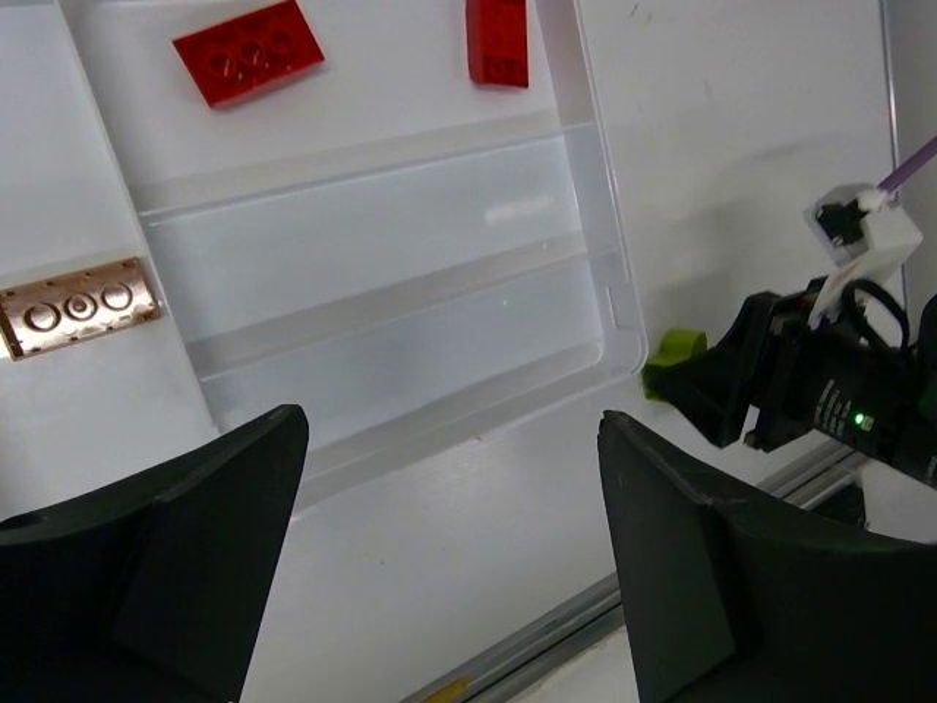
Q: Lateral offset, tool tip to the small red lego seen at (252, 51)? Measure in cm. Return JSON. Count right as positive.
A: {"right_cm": -10}
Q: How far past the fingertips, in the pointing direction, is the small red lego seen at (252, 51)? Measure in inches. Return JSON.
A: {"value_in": 8}
